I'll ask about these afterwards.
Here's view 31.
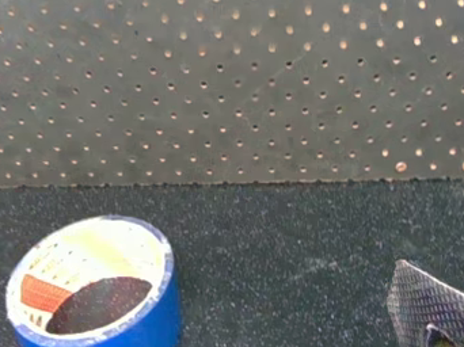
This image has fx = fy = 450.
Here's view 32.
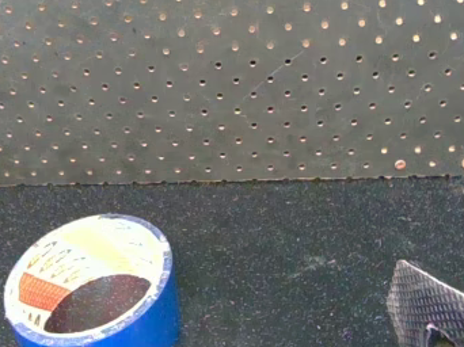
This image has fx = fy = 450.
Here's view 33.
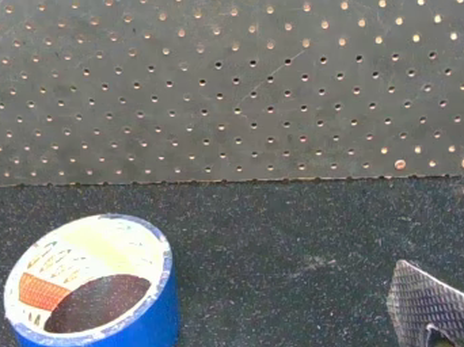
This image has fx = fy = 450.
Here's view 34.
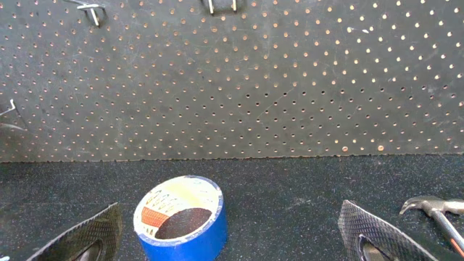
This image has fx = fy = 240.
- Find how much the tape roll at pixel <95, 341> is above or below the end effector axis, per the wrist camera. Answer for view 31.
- Down by 10.8 cm.
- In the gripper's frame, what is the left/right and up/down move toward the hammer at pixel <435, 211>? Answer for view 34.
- Right by 21.1 cm / down by 11.5 cm.
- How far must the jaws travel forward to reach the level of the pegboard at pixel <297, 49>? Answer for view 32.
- Roughly 23.7 cm.
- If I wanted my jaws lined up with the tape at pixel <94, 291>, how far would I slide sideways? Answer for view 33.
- Left by 6.2 cm.
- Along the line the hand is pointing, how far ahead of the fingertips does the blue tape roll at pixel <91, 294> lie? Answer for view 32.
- Roughly 12.9 cm.
